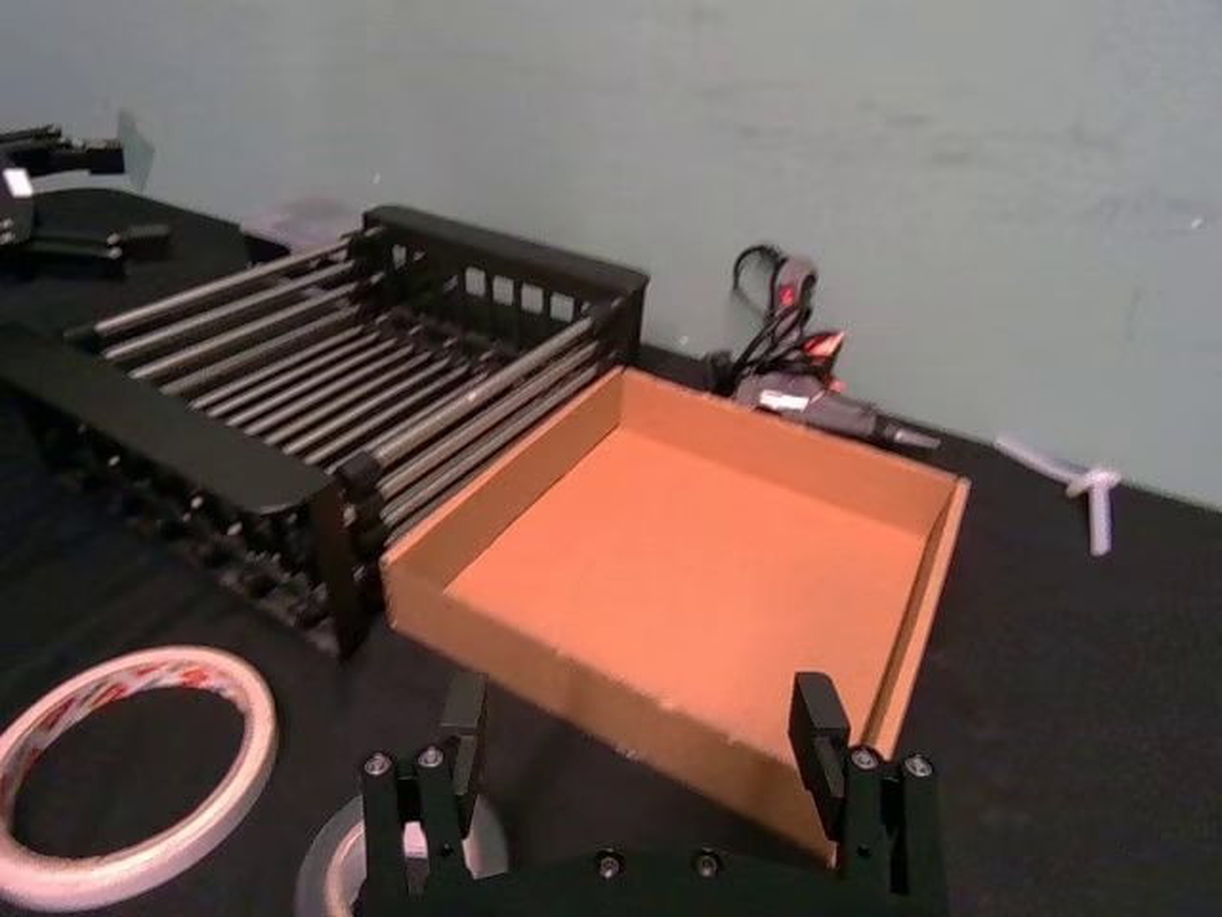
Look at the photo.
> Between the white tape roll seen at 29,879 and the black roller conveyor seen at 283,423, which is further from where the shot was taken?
black roller conveyor
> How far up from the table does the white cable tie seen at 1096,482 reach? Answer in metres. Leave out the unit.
0.022
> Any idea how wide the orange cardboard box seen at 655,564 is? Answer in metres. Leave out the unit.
0.201
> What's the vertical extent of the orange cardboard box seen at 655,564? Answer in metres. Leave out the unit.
0.038
